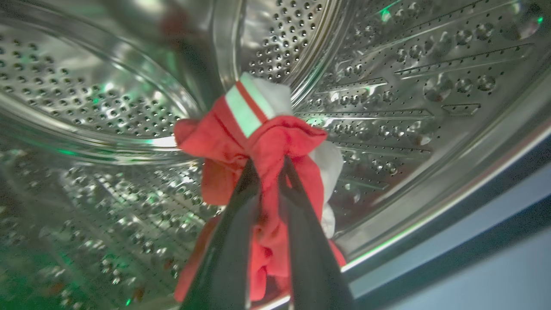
Input: Estimate how far from the lens the point at (460, 235) is. Report lengths in mm.
Output: 136 millimeters
Input: distance the point at (346, 21) and the point at (460, 235)
Report lengths in mm.
Output: 318 millimeters
Input: how far the point at (485, 192) from the point at (455, 247)
Report lengths in mm.
Output: 42 millimeters
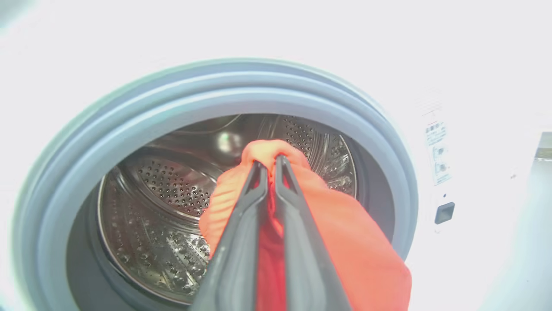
Input: Estimate how far from the lens the point at (495, 11) is. Report lengths in mm.
Output: 124 millimeters
Input: distance the point at (347, 113) and the point at (428, 162)
Report lengths in mm.
Output: 95 millimeters
Input: how far the point at (244, 101) from the point at (495, 11)
Report lengths in mm.
Output: 167 millimeters
